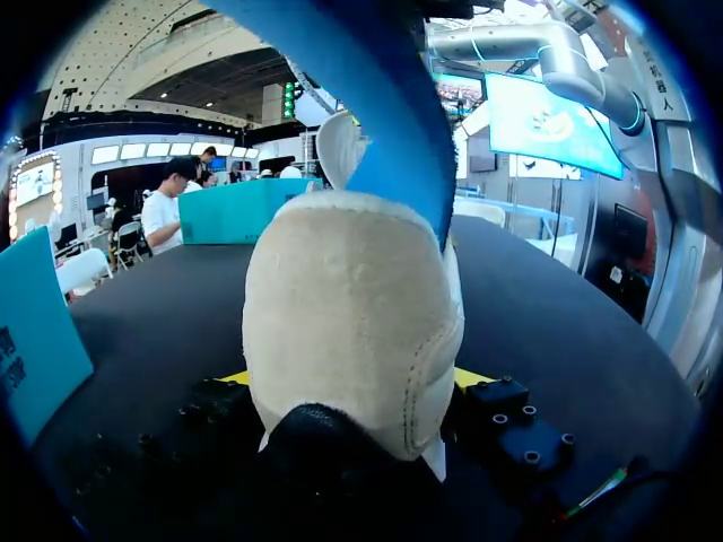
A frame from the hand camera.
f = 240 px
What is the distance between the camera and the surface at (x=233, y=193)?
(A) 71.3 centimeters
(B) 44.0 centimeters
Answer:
(B)
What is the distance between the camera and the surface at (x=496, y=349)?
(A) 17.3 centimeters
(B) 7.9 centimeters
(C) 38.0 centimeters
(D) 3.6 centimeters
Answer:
(A)
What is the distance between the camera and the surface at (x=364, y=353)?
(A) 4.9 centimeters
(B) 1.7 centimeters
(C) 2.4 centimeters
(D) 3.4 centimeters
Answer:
(A)
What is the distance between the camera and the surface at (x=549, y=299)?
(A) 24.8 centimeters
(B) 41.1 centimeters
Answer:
(A)
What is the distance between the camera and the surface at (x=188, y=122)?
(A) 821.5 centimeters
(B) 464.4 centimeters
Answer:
(B)
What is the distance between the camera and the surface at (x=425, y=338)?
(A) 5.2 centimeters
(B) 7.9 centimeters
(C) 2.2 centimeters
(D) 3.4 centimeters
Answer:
(A)
